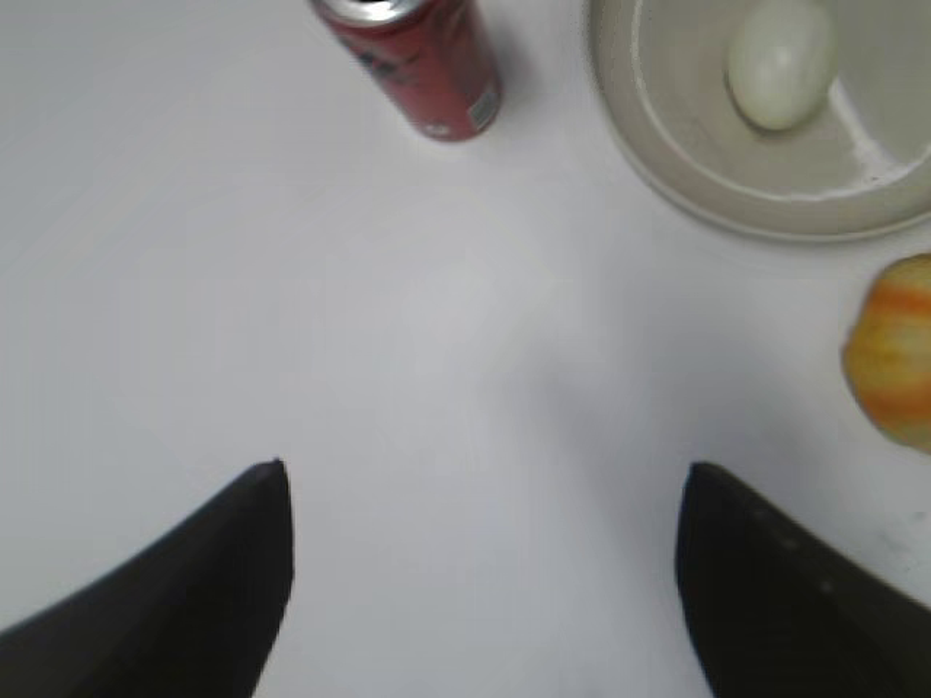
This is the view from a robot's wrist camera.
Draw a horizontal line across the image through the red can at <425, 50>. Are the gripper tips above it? no
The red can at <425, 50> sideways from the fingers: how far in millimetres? left: 19 mm
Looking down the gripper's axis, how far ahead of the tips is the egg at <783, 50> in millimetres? 252 mm
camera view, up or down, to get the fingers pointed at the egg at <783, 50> up
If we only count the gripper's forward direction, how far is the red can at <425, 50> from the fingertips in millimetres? 189 mm
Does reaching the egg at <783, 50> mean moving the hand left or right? right
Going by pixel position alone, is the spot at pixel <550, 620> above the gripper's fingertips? no
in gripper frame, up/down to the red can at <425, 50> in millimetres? up: 72 mm
